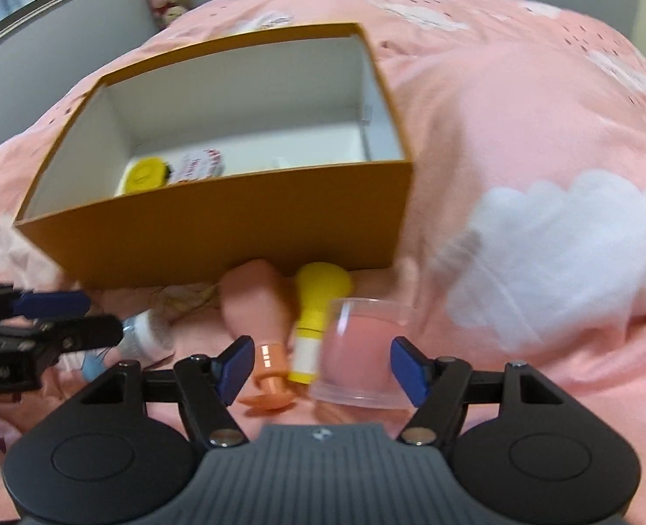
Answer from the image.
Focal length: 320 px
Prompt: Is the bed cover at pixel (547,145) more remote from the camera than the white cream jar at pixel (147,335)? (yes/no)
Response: No

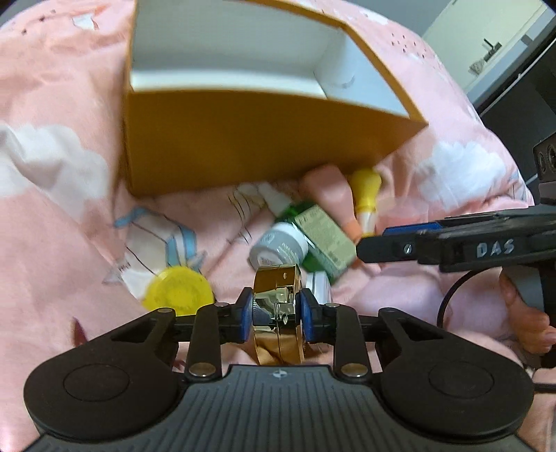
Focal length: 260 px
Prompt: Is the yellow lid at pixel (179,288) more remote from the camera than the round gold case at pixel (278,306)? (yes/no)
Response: Yes

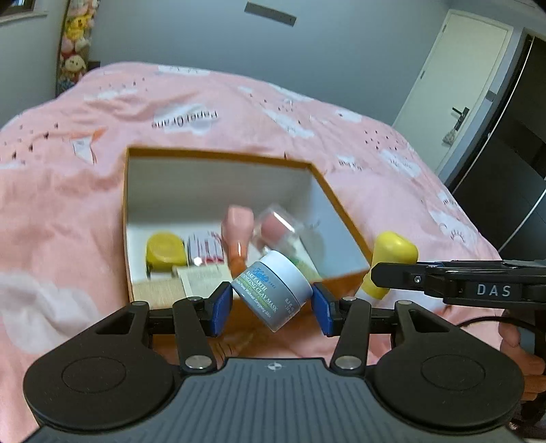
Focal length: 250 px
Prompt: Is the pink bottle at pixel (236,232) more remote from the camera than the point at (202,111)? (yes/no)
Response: No

